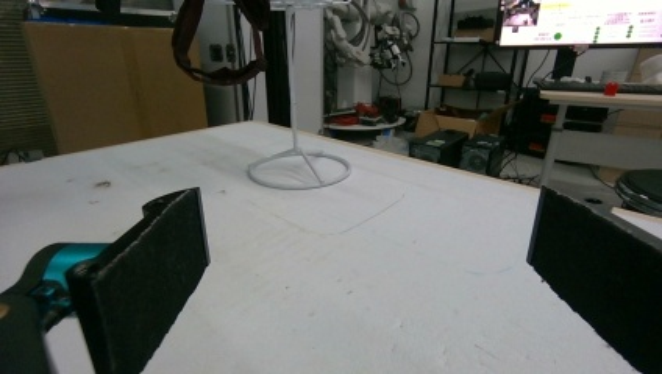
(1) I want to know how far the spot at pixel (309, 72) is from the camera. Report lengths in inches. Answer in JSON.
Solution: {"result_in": 96.8}
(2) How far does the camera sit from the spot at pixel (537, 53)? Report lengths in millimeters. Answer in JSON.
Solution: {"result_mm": 2688}
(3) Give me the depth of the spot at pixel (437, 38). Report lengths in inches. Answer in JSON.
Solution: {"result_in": 125.0}
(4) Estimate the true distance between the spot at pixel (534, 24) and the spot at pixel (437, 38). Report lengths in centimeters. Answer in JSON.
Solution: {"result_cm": 187.5}
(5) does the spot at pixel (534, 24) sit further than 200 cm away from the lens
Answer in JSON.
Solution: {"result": false}
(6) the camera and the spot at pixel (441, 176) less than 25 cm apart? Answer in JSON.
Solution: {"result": false}
